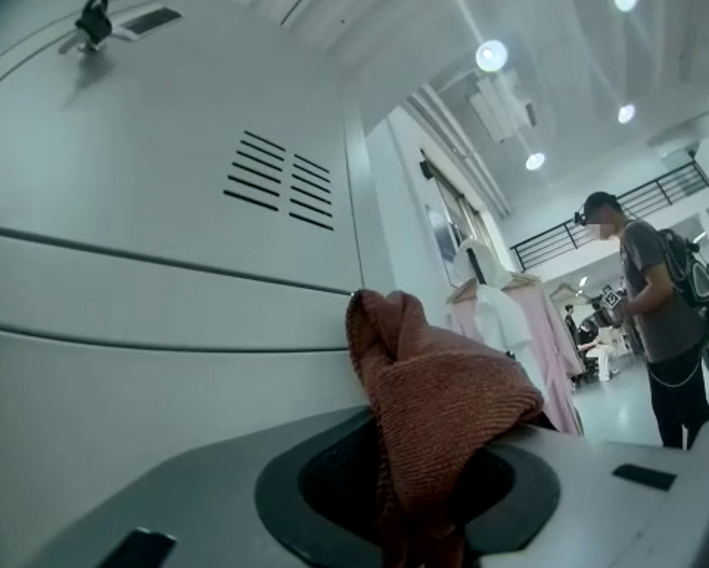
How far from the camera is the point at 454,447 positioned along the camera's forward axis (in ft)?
0.195

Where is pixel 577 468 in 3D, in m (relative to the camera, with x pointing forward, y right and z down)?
(0.028, 0.056, 0.048)

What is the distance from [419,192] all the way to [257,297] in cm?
183.6

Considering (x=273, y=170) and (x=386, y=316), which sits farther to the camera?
(x=273, y=170)

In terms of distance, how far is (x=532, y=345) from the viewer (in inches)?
28.14

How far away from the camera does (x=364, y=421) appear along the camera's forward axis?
8.4 cm

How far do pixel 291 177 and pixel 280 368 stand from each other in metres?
0.110

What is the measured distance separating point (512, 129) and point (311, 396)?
17.918 ft

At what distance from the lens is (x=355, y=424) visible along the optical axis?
8.2 centimetres

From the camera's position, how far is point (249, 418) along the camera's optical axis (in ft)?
0.229

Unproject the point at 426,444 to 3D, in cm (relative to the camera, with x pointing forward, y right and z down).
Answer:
(6.4, 2.4, 5.7)

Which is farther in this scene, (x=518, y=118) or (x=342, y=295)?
(x=518, y=118)

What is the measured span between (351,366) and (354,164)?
0.568 feet

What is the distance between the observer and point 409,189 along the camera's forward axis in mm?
1631

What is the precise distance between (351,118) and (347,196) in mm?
150

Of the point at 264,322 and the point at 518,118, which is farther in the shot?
the point at 518,118

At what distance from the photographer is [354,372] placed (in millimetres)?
106

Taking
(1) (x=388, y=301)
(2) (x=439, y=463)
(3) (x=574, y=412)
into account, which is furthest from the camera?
(3) (x=574, y=412)

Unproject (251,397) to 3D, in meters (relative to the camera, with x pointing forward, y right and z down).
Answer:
(0.074, -0.039, 0.040)

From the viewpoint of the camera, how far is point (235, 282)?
0.088 meters

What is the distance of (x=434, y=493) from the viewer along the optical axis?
0.188ft

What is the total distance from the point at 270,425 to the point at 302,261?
0.076m

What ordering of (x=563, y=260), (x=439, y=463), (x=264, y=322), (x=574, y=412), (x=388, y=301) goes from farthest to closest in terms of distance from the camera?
(x=563, y=260)
(x=574, y=412)
(x=388, y=301)
(x=264, y=322)
(x=439, y=463)
